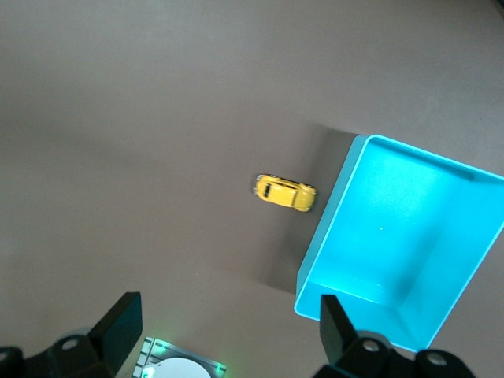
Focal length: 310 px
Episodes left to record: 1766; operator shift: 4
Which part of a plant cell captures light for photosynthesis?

The chloroplast

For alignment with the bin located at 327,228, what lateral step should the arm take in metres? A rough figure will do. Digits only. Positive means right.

0.12

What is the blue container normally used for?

Holding or storing things

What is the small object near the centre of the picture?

It is a yellow toy car.

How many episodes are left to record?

There are 1766 episodes left to record.

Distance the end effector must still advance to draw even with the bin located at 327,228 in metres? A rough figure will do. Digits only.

0.29

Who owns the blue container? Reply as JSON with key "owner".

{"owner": "can't tell from the photo"}

